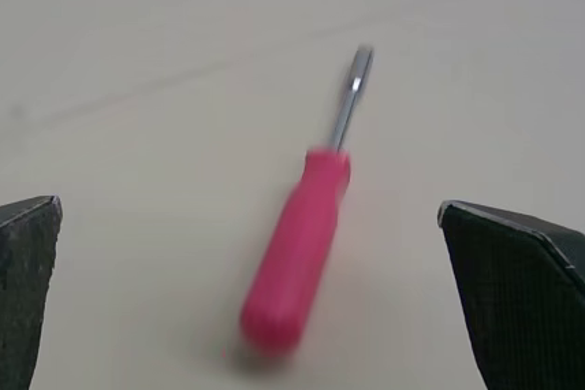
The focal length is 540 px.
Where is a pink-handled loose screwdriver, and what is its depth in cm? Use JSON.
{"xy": [300, 245], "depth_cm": 17.9}
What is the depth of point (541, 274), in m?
0.069
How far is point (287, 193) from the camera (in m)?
0.214
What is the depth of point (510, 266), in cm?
7.6
